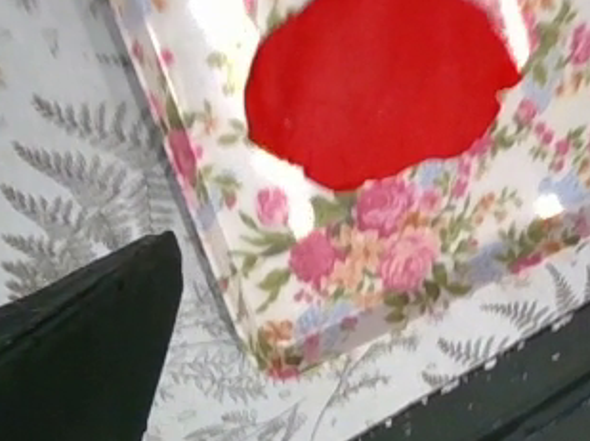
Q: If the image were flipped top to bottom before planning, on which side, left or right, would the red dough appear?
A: Right.
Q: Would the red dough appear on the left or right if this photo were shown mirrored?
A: Left.
